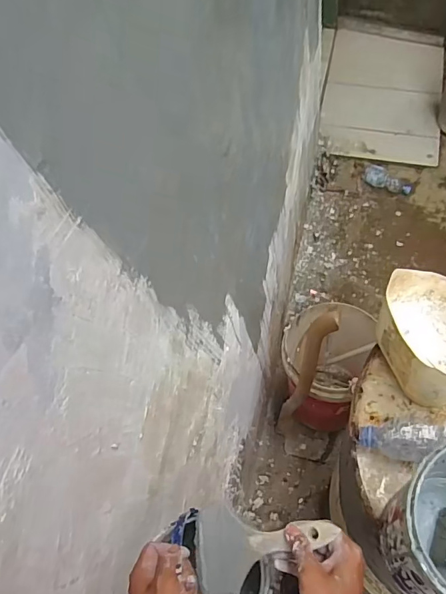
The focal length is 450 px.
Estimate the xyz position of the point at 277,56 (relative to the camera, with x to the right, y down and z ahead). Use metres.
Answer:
(0.152, -0.571, 1.244)

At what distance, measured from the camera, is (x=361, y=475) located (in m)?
0.606

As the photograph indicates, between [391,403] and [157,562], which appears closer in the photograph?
[157,562]

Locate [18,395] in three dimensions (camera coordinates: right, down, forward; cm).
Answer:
(-15.2, 7.9, 36.6)

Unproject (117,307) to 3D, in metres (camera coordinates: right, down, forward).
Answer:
(-0.107, 0.018, 0.511)

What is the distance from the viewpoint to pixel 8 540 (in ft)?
1.168

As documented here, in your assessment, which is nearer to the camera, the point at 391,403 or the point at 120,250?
the point at 120,250

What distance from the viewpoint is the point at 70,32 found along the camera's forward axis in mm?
427

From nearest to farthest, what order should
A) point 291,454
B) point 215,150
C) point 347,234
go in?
point 215,150
point 291,454
point 347,234

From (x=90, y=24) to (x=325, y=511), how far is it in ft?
4.691

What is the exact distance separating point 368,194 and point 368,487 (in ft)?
6.288

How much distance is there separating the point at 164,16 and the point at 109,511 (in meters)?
0.560

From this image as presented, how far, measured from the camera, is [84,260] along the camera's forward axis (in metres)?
0.449

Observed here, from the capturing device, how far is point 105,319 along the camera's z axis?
1.597 ft

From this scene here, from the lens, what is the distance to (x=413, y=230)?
211.2 cm

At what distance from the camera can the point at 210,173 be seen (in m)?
0.798

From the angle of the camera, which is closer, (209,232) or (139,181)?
(139,181)

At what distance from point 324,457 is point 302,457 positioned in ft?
0.265

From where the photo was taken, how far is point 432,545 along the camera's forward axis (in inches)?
20.36

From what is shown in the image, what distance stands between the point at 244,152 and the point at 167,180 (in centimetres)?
42.7

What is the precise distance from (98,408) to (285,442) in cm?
122.8

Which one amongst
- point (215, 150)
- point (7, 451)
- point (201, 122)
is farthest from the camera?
point (215, 150)

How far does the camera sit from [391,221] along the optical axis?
216.5 centimetres
